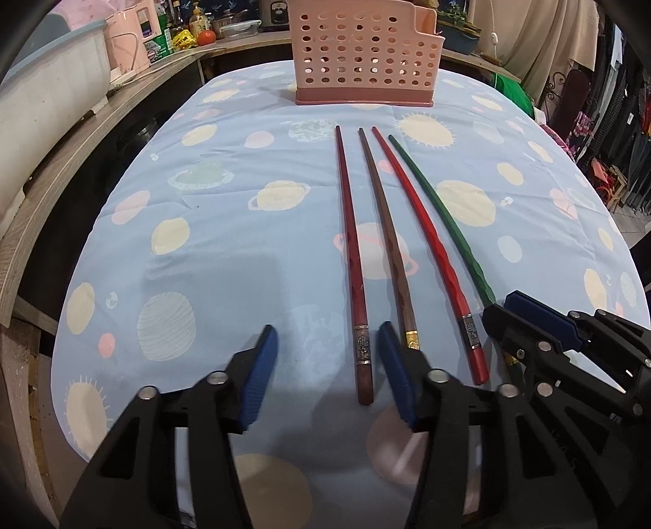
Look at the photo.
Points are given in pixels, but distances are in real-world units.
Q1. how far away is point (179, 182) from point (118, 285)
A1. about 10.8 cm

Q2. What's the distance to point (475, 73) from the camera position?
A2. about 61.6 cm

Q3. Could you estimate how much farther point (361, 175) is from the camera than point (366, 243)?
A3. about 3.4 cm

